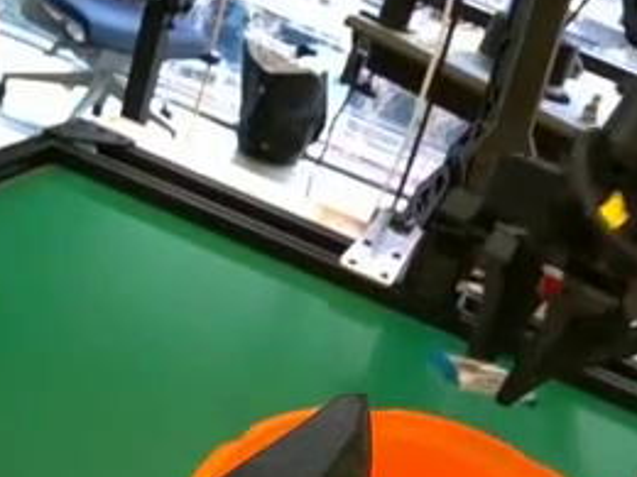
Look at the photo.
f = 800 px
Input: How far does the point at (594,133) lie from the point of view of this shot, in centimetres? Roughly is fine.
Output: 44 centimetres
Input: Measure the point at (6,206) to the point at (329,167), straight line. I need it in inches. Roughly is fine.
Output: 109 inches
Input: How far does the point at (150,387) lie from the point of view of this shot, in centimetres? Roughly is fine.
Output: 50 centimetres
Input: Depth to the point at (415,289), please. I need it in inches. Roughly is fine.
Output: 27 inches
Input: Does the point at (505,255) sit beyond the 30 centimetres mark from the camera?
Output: yes
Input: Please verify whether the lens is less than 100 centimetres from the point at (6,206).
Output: yes
